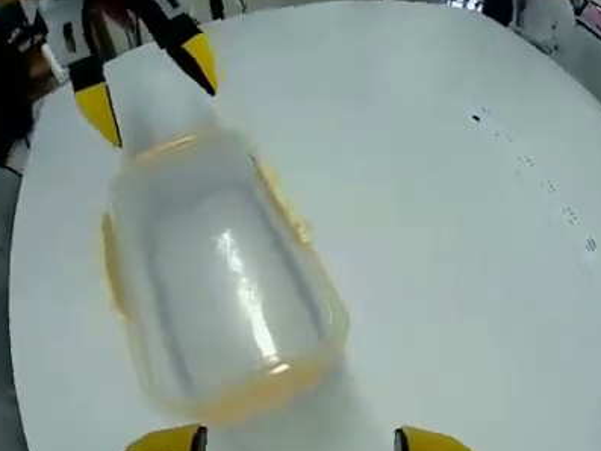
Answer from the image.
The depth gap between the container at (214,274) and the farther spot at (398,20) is 330 millimeters.
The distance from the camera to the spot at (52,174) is 320 millimeters.
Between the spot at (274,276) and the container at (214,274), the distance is 47 millimeters.
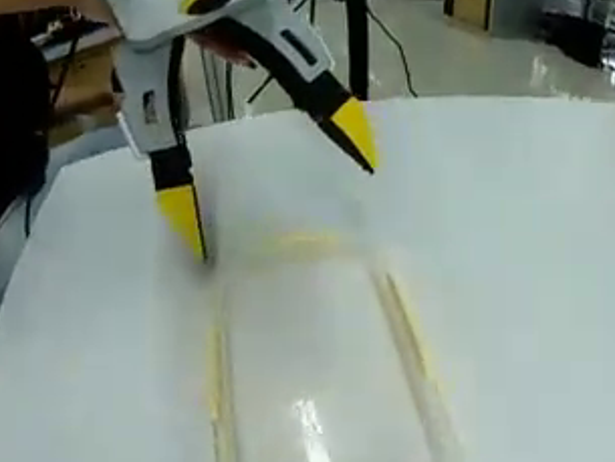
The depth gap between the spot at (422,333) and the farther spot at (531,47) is 3399 millimeters.
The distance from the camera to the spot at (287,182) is 359 millimeters.
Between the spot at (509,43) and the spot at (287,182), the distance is 4299 millimeters.
